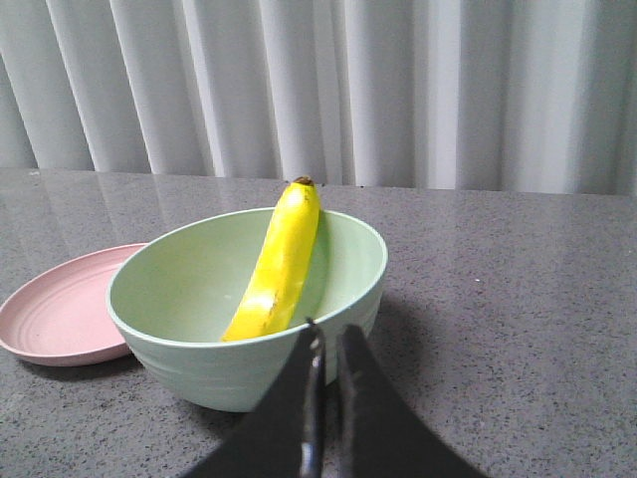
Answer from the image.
> Camera distance of pixel [531, 237]? Round it. Tell me briefly.
From where the picture was taken, pixel [531, 237] is about 55 cm away.
> Camera distance of pixel [188, 368]? Round it. Tell me briefly.
From where the picture was taken, pixel [188, 368] is about 27 cm away.
> Camera distance of pixel [428, 354]? Round it. Tell me briefly.
From where the picture was taken, pixel [428, 354] is about 39 cm away.
> Camera distance of pixel [290, 307]? Round it. Tell me briefly.
From where the picture was taken, pixel [290, 307] is about 38 cm away.
> Camera distance of pixel [201, 409]? Round it. Tell me briefly.
From where the picture was taken, pixel [201, 409] is about 35 cm away.
> Camera distance of pixel [331, 413]? Round it. Tell me briefly.
From where the picture was taken, pixel [331, 413] is about 10 cm away.
